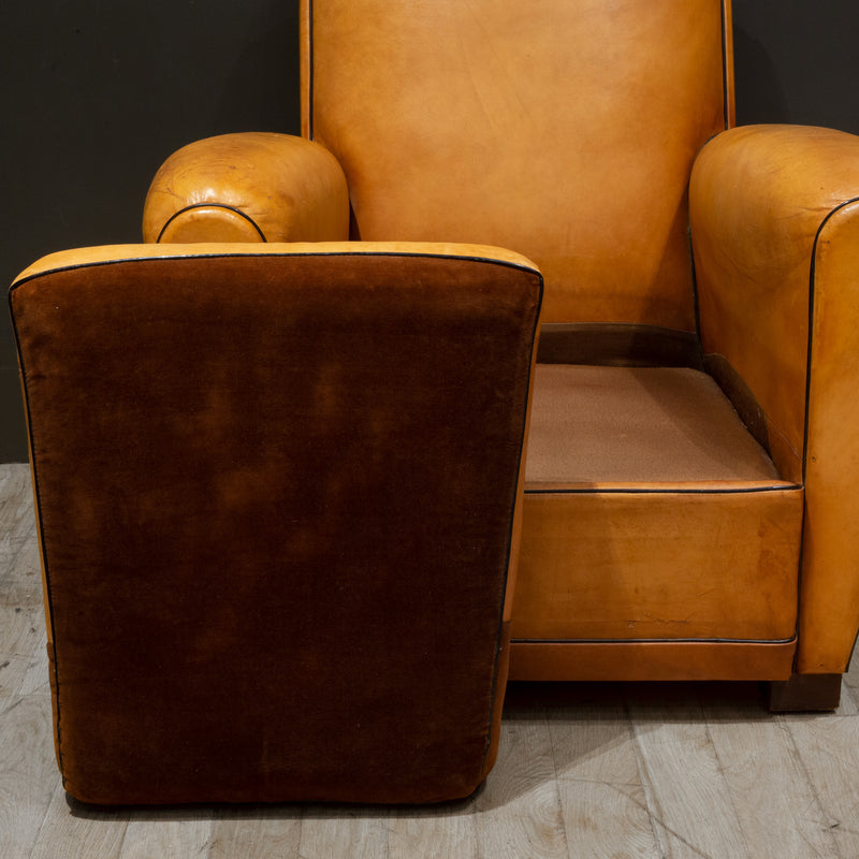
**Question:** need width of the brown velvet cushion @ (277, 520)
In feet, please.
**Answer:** 1.9

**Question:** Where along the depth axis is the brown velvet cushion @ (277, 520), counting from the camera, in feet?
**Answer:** 5.6

